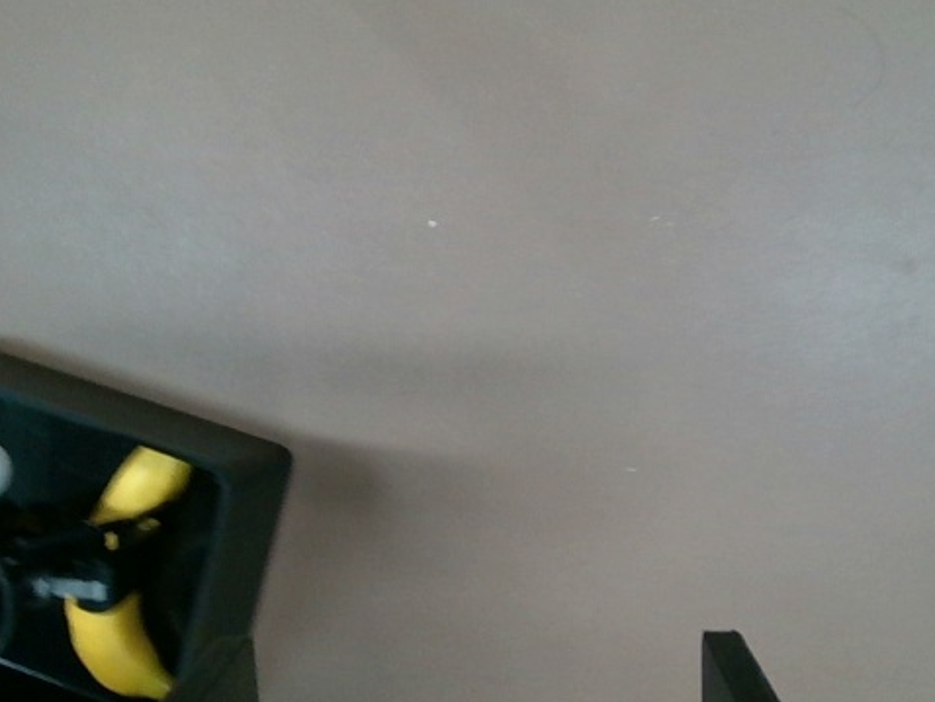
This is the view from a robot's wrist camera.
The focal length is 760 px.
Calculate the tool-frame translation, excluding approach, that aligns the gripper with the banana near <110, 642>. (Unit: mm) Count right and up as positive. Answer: (-242, -138)
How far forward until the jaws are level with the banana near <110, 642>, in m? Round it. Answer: 0.28
